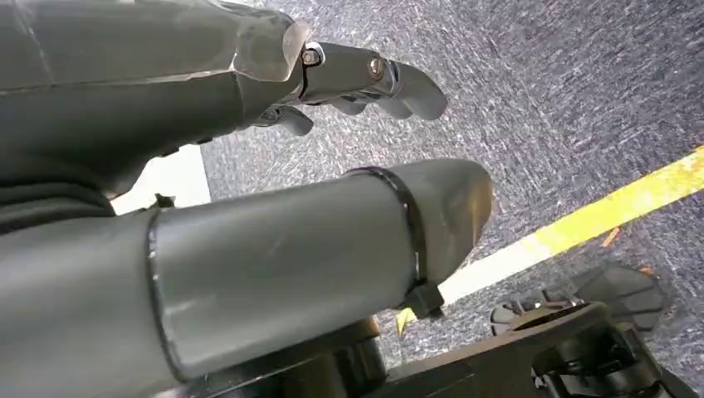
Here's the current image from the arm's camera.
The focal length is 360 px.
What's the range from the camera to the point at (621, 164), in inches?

20.1 inches

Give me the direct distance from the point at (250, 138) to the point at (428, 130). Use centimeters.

70.3 centimeters

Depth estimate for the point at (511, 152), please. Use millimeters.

621 millimeters

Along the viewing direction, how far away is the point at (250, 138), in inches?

48.4 inches

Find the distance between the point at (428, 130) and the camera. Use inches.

29.2 inches

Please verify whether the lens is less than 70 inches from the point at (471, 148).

yep

